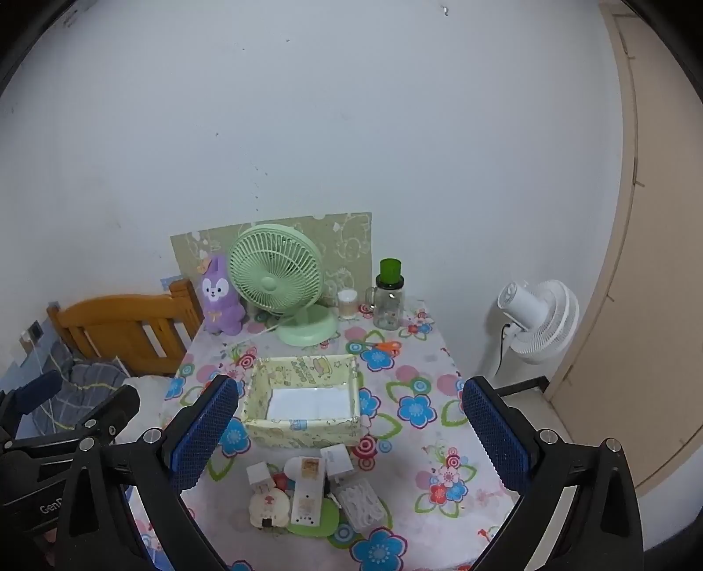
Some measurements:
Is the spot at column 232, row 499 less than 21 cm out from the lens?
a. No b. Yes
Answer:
a
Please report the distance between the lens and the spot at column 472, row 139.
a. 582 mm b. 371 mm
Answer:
a
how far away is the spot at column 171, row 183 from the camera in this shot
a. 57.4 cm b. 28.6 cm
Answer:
a
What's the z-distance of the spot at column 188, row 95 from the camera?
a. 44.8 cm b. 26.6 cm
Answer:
a
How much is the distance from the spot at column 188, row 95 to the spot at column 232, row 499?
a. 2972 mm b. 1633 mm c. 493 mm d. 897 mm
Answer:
d
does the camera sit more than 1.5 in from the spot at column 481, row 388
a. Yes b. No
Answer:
a
